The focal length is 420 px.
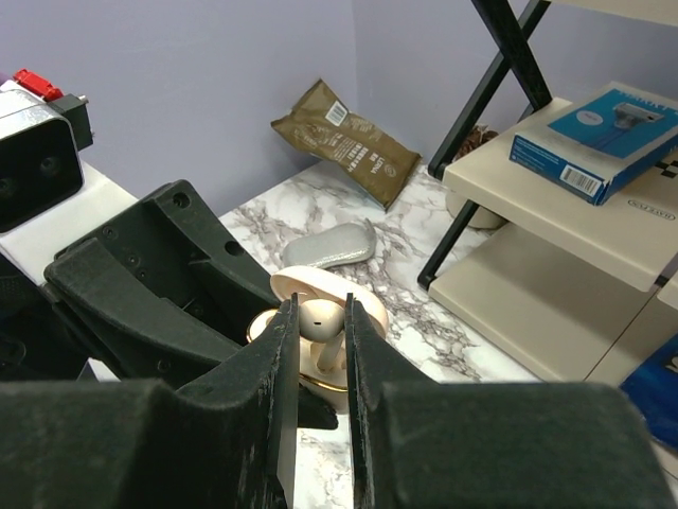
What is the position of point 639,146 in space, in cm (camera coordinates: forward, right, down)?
(42.7, 30.9, -11.4)

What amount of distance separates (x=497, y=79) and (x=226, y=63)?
1.513ft

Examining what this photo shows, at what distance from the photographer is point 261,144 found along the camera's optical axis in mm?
836

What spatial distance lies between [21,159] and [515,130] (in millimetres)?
516

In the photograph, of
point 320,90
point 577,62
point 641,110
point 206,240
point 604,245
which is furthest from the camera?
point 320,90

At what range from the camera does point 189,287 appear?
19.0cm

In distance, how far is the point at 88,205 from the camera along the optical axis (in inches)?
7.18

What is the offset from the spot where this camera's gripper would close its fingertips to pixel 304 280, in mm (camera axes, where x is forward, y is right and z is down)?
(14, -8, -10)

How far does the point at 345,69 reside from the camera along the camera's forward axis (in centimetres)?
88.3

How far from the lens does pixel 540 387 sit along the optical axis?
3.4cm

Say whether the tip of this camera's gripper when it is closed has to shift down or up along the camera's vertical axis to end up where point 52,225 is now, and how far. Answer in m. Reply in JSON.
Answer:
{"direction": "up", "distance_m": 0.033}

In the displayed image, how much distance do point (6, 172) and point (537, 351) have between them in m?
0.56

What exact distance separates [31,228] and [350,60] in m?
0.83

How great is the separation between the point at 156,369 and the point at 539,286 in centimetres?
56.3

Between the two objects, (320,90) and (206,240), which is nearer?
(206,240)

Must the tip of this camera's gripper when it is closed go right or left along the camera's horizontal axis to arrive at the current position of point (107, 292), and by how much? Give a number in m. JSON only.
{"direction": "left", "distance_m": 0.084}

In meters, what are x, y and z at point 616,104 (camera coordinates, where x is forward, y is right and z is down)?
(0.490, 0.327, -0.181)

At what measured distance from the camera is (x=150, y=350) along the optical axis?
176mm

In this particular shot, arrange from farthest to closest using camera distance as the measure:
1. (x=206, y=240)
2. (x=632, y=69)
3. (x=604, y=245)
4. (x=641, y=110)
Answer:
1. (x=632, y=69)
2. (x=641, y=110)
3. (x=604, y=245)
4. (x=206, y=240)

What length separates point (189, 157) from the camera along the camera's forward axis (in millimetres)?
745

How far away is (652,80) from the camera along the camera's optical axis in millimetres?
518

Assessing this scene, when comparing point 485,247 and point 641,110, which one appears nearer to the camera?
point 641,110

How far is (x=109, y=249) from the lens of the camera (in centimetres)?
17.4

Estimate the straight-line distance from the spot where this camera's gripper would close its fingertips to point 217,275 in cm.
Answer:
6.3

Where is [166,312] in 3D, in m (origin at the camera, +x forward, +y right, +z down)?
(0.166, -0.070, 0.022)

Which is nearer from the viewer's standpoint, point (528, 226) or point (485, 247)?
point (528, 226)

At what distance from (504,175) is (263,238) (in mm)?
445
